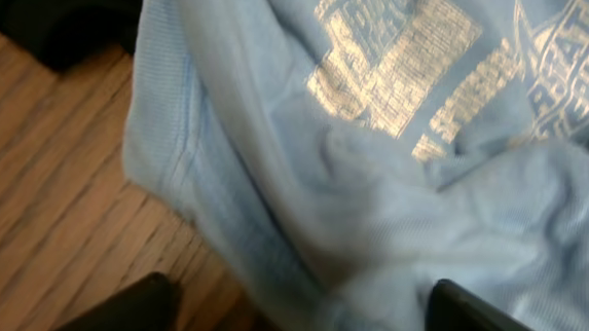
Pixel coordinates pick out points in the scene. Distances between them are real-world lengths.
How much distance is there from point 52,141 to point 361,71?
0.11m

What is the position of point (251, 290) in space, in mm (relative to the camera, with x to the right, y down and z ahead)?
(-14, 39, 104)

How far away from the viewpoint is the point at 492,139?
0.13 m

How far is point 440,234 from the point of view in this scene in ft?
0.32

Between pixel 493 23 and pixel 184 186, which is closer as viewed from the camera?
pixel 184 186

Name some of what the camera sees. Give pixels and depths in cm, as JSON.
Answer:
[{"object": "blue shirt", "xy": [404, 214], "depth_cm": 9.6}]

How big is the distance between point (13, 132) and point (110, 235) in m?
0.05

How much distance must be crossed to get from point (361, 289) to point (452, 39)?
10.1 centimetres

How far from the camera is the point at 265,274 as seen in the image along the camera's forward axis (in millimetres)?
104

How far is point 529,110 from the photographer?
128 mm

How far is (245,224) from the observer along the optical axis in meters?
0.11

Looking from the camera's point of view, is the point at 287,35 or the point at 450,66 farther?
the point at 450,66

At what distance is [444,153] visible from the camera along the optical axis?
13.3 centimetres

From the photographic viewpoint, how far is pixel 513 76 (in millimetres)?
129

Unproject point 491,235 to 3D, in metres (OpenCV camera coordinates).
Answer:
(0.063, 0.023, 0.104)

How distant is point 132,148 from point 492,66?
0.442 ft

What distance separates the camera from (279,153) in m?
0.10
